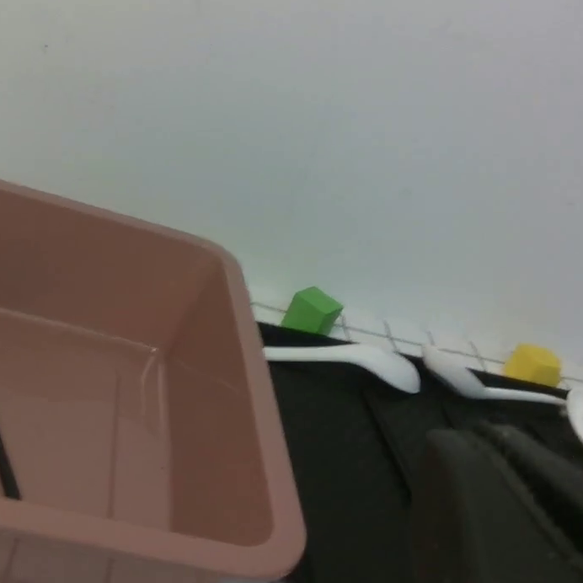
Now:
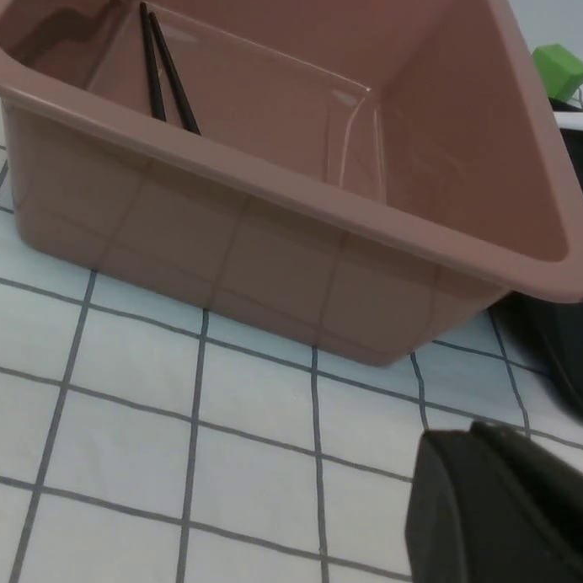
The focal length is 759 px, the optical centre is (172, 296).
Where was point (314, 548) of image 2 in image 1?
out of view
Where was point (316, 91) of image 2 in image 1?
[109, 356]
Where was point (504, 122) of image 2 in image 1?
[240, 399]
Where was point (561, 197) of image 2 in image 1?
[273, 475]
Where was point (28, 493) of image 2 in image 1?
out of view
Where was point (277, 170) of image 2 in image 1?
[24, 505]
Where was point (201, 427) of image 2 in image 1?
out of view
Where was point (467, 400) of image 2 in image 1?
out of view
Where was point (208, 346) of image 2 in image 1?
out of view
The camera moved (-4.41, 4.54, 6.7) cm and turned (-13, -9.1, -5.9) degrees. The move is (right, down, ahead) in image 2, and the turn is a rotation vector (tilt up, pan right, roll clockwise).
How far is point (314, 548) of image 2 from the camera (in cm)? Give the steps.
Match in image 1: out of view, so can't triangulate
Depth by eye: about 24.7 cm
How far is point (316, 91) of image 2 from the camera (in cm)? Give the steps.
Match in image 1: (109, 356)
Lens distortion: small
Corrected for the turn = (109, 356) rotated by (13, 9.1, 5.9) degrees = (233, 182)
Parallax in y = 182 - 91 = 91 px
Pixels from centre = 182 - 296 = -114 px
Depth = (focal length * move down - pixels from centre * move ahead) / parallax = (759 * 4.54 - (-114) * 6.7) / 91 = (3445.86 - (-763.8)) / 91 = 4209.66 / 91 = 46.3 cm
